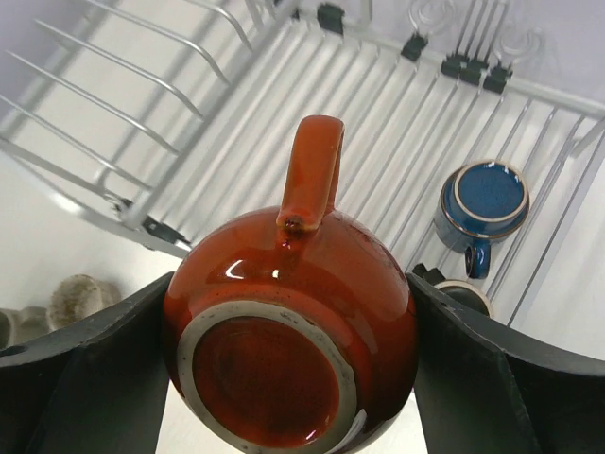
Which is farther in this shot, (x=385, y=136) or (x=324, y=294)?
(x=385, y=136)

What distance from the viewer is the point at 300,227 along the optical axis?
93mm

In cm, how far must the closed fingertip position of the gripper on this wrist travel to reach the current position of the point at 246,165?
33.5

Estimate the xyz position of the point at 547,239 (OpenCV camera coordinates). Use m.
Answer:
(0.247, 0.010, 0.369)

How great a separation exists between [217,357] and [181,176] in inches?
16.28

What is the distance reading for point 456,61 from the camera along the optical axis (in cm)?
36.7

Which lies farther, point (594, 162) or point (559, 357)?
point (594, 162)

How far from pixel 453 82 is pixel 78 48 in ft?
1.86

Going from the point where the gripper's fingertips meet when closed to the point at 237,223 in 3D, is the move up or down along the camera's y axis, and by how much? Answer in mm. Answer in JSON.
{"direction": "up", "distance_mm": 22}

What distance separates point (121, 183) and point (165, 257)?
13.1 centimetres

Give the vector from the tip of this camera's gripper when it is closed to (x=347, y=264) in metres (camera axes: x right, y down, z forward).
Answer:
(0.015, -0.011, -0.052)

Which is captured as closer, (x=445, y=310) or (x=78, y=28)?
(x=445, y=310)

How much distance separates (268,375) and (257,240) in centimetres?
3.6

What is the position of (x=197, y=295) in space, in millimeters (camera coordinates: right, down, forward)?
(-28, 17, 99)

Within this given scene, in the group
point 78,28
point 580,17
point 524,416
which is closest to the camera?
point 524,416

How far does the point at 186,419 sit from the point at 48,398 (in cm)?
38.2

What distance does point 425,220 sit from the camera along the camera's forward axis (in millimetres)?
399

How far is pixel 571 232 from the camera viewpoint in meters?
0.37

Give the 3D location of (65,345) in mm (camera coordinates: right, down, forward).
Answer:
(-50, 24, 78)

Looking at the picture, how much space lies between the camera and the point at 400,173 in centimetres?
41.8

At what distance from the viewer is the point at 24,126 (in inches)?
22.02

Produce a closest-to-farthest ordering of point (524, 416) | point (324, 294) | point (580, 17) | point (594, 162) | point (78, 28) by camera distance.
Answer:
point (524, 416), point (324, 294), point (580, 17), point (594, 162), point (78, 28)

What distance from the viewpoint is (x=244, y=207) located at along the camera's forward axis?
44.6cm

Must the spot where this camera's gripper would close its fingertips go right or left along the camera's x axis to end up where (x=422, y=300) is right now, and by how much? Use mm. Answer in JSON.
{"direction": "right", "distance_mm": 42}

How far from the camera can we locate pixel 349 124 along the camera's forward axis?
44.8 cm

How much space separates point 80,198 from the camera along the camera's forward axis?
0.50 m

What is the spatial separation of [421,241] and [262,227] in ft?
1.04
